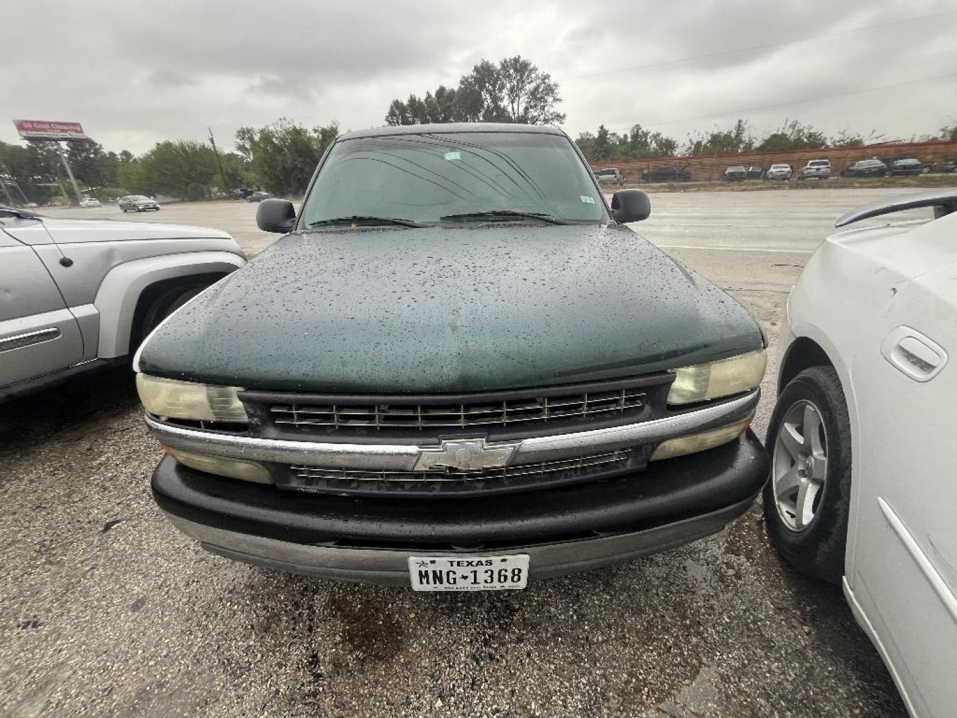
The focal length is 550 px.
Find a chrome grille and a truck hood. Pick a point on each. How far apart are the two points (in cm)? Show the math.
Chrome grille: pixel (459, 413), depth ≈ 145.5 cm
Truck hood: pixel (450, 311), depth ≈ 156.9 cm
Offset across the image ≈ 28.1 cm
Depth offset = 156.9 − 145.5 = 11.4 cm
Straight-line distance = √(offset across the image² + depth offset²) = √(28.1² + 11.4²) = 30.3 cm
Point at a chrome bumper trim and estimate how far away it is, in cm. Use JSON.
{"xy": [413, 451], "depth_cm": 144.5}
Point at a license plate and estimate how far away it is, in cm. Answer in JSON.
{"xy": [468, 572], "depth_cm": 154.2}
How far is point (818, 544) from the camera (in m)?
1.776
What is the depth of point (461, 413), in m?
1.453
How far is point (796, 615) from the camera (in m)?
1.840
